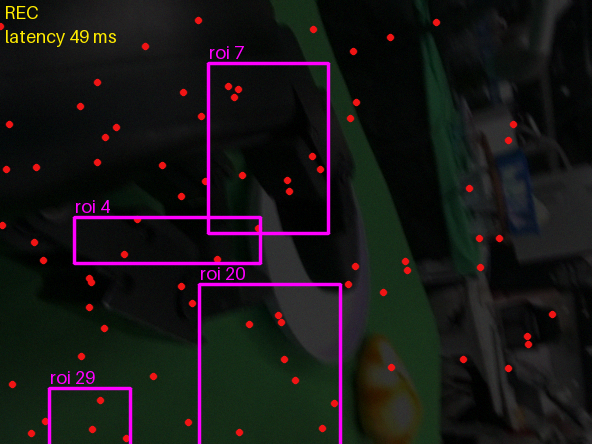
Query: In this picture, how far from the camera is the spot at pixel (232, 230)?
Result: The camera is separated from the spot at pixel (232, 230) by 23.4 cm.
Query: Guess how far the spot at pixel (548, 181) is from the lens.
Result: The spot at pixel (548, 181) sits 148.3 cm from the camera.
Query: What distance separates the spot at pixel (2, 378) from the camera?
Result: The scene depth at the spot at pixel (2, 378) is 11.7 cm.
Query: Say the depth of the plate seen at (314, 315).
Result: Along the camera's viewing axis, the plate seen at (314, 315) is 30.4 cm out.
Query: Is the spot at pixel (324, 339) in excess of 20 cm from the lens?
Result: yes
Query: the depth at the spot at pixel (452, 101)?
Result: The camera sees the spot at pixel (452, 101) at a depth of 109.5 cm.
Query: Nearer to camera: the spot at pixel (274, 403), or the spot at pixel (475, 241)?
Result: When the spot at pixel (274, 403) and the spot at pixel (475, 241) are compared by distance to the camera, the closer is the spot at pixel (274, 403).
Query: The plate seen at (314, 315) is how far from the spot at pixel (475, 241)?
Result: Taking depth into account, the spot at pixel (475, 241) and the plate seen at (314, 315) are 88.1 cm apart.
